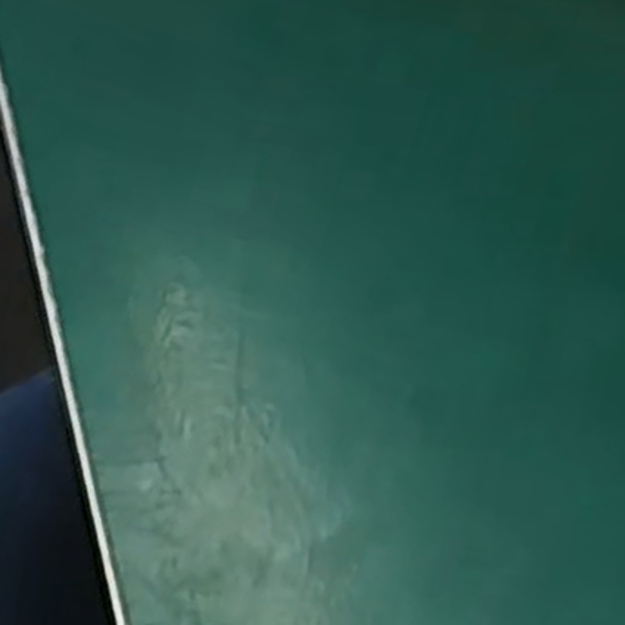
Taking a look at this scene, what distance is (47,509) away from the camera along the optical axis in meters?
0.402

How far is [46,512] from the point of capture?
401 mm

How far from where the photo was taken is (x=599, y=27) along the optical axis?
285mm

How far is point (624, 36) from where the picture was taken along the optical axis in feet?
0.928

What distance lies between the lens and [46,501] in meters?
0.404

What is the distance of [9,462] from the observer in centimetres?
42.2

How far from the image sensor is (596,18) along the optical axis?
288 mm

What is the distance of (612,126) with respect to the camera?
27.0 centimetres
